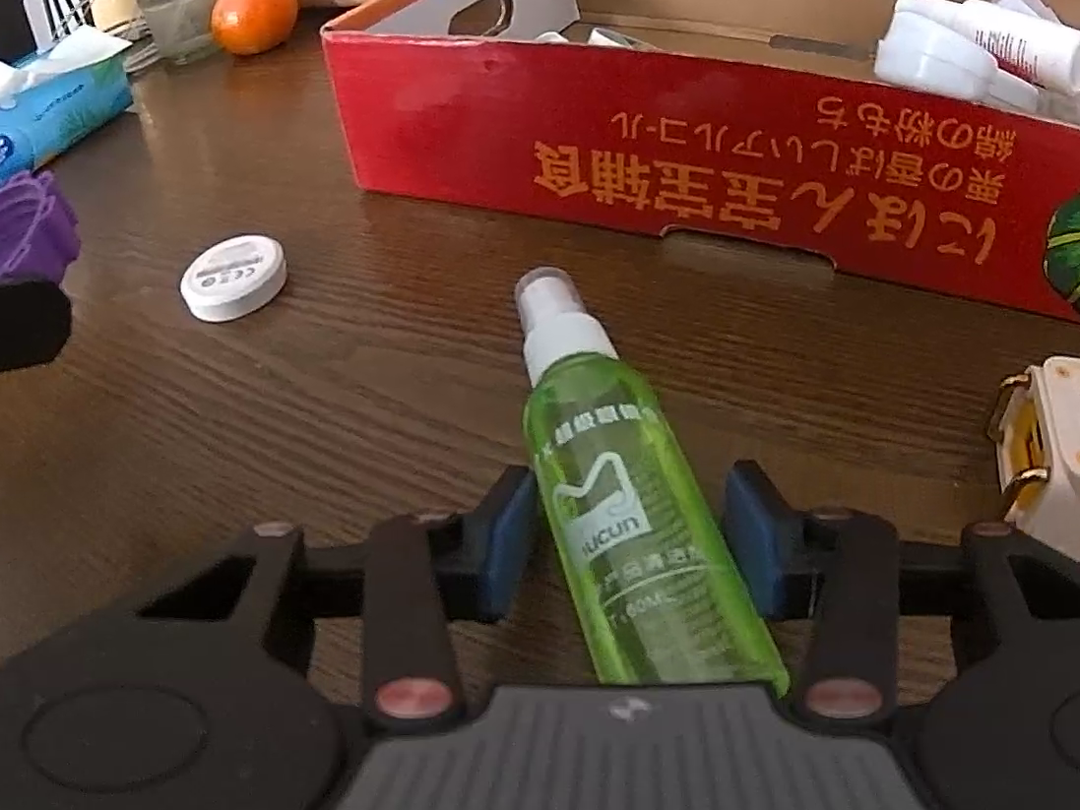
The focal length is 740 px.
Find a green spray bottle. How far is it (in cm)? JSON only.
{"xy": [666, 610], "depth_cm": 10.7}
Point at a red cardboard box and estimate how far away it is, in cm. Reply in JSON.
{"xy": [758, 126], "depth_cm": 21.1}
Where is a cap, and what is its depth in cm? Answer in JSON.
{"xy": [556, 322], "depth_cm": 17.1}
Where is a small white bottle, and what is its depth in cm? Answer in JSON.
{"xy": [1053, 55], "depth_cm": 24.3}
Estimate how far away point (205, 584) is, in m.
0.072
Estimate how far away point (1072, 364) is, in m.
0.158
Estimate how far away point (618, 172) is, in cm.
24.0
